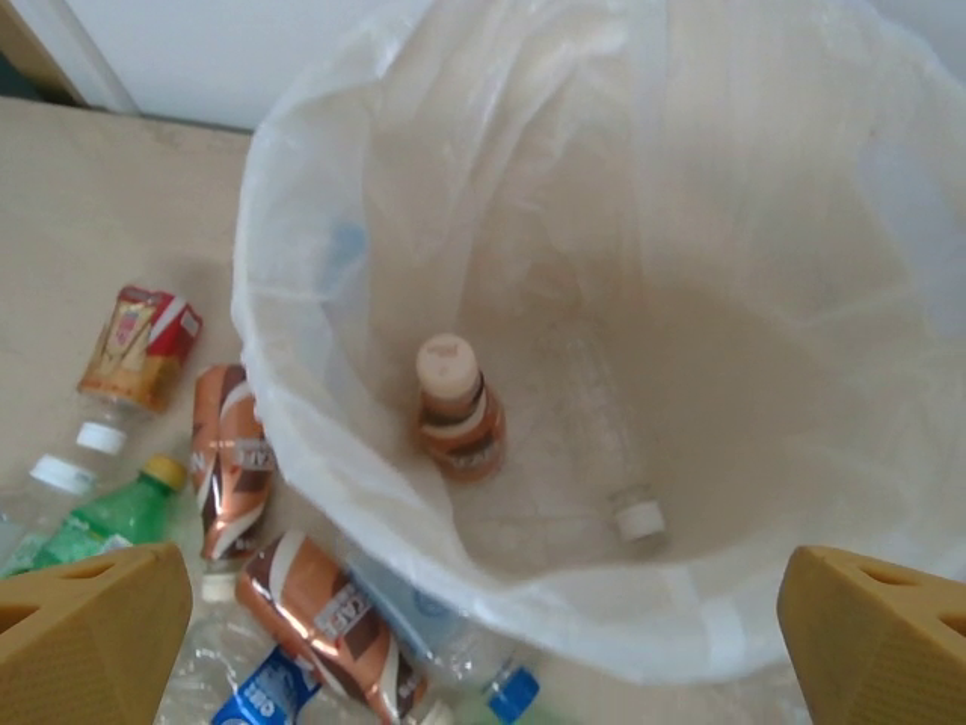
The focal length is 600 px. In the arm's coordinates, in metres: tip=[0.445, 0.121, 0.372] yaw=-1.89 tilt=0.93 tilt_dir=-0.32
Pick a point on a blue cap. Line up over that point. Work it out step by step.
Blue cap: at (510, 701)
Spot straight below the gripper: (483, 599)
Error right in the image ≈ 0.017 m
Error up in the image ≈ -0.040 m
Image right, in the arm's axes = (cos(yaw), sin(yaw)) = (cos(-1.89), sin(-1.89)) = (-0.314, -0.949)
Image up, in the arm's axes = (-sin(yaw), cos(yaw)) = (0.949, -0.314)
Move = error right × image right + error up × image up = 0.017 × (-0.314, -0.949) + (-0.040) × (0.949, -0.314) = (-0.043, -0.004) m
Goal = tip + move = (0.445, 0.121) + (-0.043, -0.004) = (0.402, 0.117) m
Distance to move = √((-0.043)² + (-0.004)²) = 0.043 m
Lined up already (within 0.02 m)? 0.043 ≥ 0.02, so no
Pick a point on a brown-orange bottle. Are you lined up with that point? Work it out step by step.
Brown-orange bottle: at (461, 422)
Spot straight below the gripper: (483, 599)
Error right in the image ≈ -0.014 m
Error up in the image ≈ 0.109 m
Image right, in the arm's axes = (cos(yaw), sin(yaw)) = (cos(-1.89), sin(-1.89)) = (-0.314, -0.949)
Image up, in the arm's axes = (-sin(yaw), cos(yaw)) = (0.949, -0.314)
Move = error right × image right + error up × image up = -0.014 × (-0.314, -0.949) + 0.109 × (0.949, -0.314) = (0.108, -0.021) m
Goal = tip + move = (0.445, 0.121) + (0.108, -0.021) = (0.553, 0.100) m
Distance to move = √(0.108² + (-0.021)²) = 0.110 m
Lined up (within 0.02 m)? 0.110 ≥ 0.02, so no
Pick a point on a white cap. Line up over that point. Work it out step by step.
White cap: at (447, 370)
Spot straight below the gripper: (483, 599)
Error right in the image ≈ -0.020 m
Error up in the image ≈ 0.120 m
Image right, in the arm's axes = (cos(yaw), sin(yaw)) = (cos(-1.89), sin(-1.89)) = (-0.314, -0.949)
Image up, in the arm's axes = (-sin(yaw), cos(yaw)) = (0.949, -0.314)
Move = error right × image right + error up × image up = -0.020 × (-0.314, -0.949) + 0.120 × (0.949, -0.314) = (0.120, -0.019) m
Goal = tip + move = (0.445, 0.121) + (0.120, -0.019) = (0.565, 0.102) m
Distance to move = √(0.120² + (-0.019)²) = 0.121 m
Lined up already (within 0.02 m)? 0.121 ≥ 0.02, so no
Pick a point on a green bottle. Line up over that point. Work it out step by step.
Green bottle: at (129, 517)
Spot straight below the gripper: (483, 599)
Error right in the image ≈ -0.244 m
Error up in the image ≈ 0.069 m
Image right, in the arm's axes = (cos(yaw), sin(yaw)) = (cos(-1.89), sin(-1.89)) = (-0.314, -0.949)
Image up, in the arm's axes = (-sin(yaw), cos(yaw)) = (0.949, -0.314)
Move = error right × image right + error up × image up = -0.244 × (-0.314, -0.949) + 0.069 × (0.949, -0.314) = (0.142, 0.210) m
Goal = tip + move = (0.445, 0.121) + (0.142, 0.210) = (0.587, 0.331) m
Distance to move = √(0.142² + 0.210²) = 0.254 m
Lined up already (within 0.02 m)? 0.254 ≥ 0.02, so no
